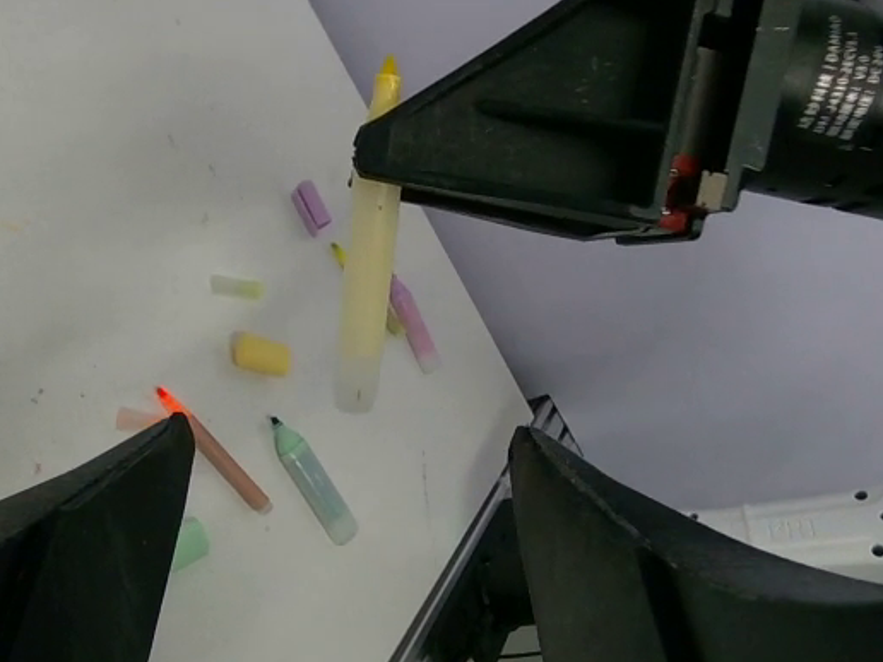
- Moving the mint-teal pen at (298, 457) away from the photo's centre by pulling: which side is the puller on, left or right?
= left
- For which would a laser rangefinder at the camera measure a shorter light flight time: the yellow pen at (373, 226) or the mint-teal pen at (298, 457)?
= the yellow pen
